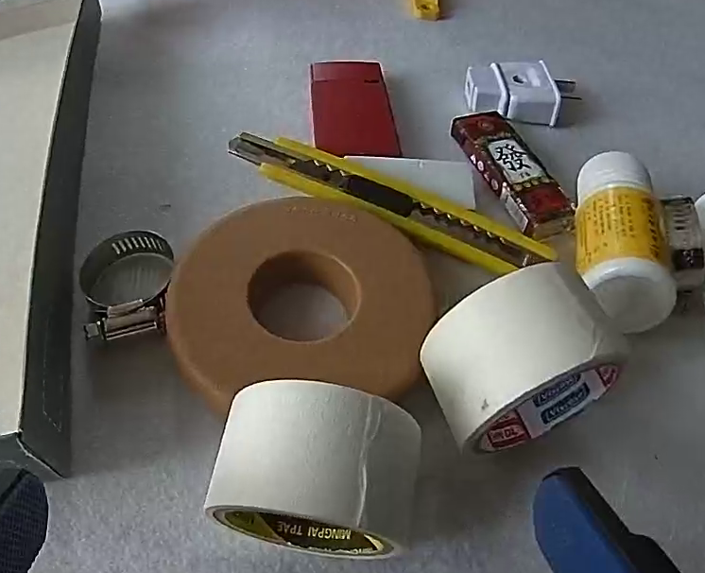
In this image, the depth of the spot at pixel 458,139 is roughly 23.7 cm.
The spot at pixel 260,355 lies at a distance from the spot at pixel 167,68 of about 18.5 cm.
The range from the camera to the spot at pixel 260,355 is 16.4 cm.
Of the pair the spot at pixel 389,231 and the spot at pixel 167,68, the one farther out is the spot at pixel 167,68.
